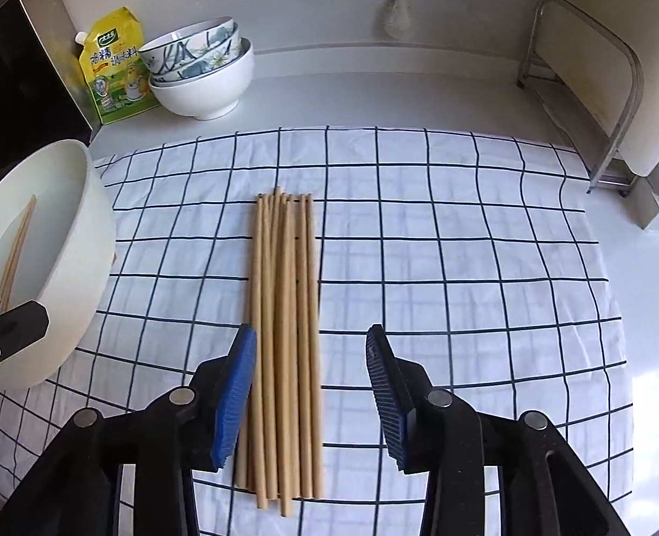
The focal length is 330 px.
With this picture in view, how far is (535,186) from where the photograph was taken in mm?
264

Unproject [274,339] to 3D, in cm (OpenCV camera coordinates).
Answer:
(-3.7, 4.9, 21.8)

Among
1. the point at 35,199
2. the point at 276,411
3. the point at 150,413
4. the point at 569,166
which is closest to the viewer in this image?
the point at 150,413

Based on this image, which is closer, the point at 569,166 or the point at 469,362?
the point at 469,362

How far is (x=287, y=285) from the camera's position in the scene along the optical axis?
0.776ft

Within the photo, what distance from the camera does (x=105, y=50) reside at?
12.66 inches

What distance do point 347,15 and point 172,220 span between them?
33.4cm

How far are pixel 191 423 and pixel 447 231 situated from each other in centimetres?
23.8

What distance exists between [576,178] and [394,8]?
28.8cm

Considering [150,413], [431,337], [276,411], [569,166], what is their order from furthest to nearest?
[569,166]
[431,337]
[276,411]
[150,413]

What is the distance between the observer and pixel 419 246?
253mm

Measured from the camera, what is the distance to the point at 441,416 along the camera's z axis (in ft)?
0.235

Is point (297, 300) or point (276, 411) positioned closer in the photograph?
point (276, 411)

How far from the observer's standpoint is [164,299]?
244mm

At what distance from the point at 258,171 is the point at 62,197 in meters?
0.251

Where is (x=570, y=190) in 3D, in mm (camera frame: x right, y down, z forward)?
(240, -74, 254)

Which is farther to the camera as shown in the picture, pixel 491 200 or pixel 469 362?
pixel 491 200

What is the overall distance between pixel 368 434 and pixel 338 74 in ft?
1.395

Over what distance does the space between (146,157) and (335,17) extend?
0.972 ft

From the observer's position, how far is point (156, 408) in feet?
0.224

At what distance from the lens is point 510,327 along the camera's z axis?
213 millimetres

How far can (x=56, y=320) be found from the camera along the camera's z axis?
0.181m

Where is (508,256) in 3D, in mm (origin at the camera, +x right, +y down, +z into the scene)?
(147, -8, 241)
